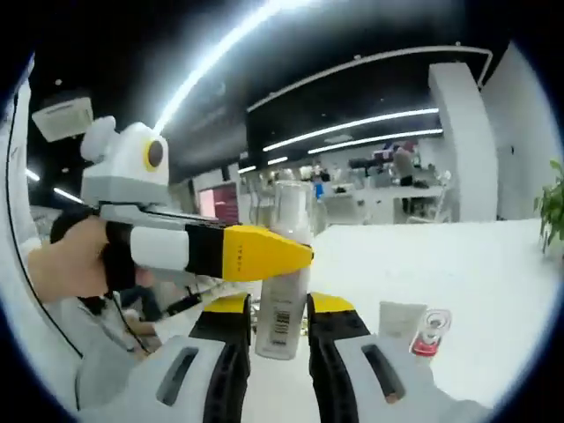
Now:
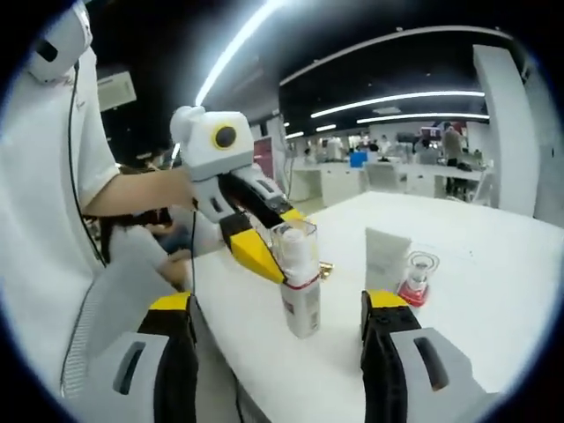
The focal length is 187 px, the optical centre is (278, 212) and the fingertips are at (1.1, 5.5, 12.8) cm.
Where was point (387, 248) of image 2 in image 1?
[403, 316]
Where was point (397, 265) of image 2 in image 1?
[414, 328]
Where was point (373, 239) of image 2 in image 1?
[388, 310]
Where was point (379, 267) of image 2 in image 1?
[395, 332]
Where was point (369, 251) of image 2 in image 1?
[385, 321]
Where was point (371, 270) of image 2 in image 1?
[387, 335]
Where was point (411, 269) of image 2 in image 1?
[425, 327]
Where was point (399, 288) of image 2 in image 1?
[412, 344]
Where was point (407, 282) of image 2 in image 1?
[421, 338]
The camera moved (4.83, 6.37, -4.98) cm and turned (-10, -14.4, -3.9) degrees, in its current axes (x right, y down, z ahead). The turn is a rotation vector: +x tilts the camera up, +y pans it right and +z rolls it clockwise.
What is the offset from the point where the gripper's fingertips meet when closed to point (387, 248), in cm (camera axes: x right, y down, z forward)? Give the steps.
Same point in image 1: (403, 316)
Lens distortion: too large to triangulate
Depth by eye: about 18.3 cm
Right of the camera: about 12.2 cm
Down from the camera: about 4.1 cm
From the fingertips = (right, down, depth) - fingertips = (12.2, 4.1, 18.3) - (1.1, 5.5, 12.8) = (11.1, -1.4, 5.5) cm
Is that point where the fingertips would close? no
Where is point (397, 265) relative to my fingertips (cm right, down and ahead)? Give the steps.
Same point in image 1: (414, 328)
Lens distortion: too large to triangulate
Depth by eye: about 17.3 cm
Right of the camera: about 13.3 cm
Down from the camera: about 6.0 cm
From the fingertips = (right, down, depth) - fingertips = (13.3, 6.0, 17.3) - (1.1, 5.5, 12.8) = (12.2, 0.5, 4.5) cm
Is that point where the fingertips would close? no
